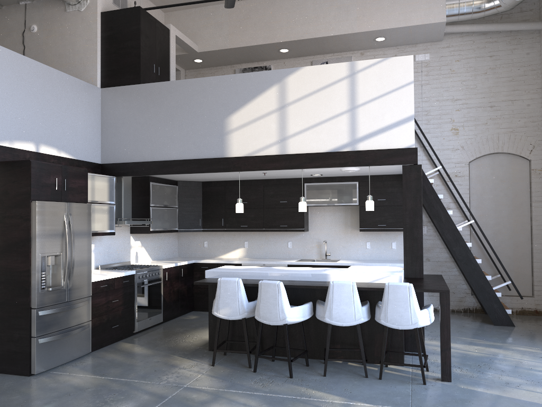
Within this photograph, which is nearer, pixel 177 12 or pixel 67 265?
pixel 67 265

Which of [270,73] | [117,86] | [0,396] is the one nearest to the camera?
[0,396]

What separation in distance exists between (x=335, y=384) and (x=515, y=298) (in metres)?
4.65

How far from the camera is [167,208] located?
792 cm

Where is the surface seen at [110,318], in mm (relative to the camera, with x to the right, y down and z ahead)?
(-2017, 1352, 5912)

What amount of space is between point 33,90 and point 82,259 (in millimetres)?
2109

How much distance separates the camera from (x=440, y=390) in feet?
13.9

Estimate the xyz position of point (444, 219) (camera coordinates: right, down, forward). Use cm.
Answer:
(262, 13, 707)

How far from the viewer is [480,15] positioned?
7.42m

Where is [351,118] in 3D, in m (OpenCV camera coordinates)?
(0.99, -1.13, 5.75)

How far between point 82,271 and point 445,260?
5.73 m

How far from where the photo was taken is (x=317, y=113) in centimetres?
588

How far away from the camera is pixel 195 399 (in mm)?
4080

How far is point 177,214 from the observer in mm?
8242

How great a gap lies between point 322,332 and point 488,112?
4.99 m

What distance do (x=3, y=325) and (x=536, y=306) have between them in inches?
296

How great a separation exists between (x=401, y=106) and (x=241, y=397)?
146 inches

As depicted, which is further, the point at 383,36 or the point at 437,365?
the point at 383,36

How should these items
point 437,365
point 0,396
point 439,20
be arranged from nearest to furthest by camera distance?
point 0,396
point 437,365
point 439,20

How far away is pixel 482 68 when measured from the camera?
785 centimetres

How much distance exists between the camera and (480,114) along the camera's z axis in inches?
309

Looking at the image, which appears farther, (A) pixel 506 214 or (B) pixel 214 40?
(B) pixel 214 40

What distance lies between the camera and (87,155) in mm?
6517
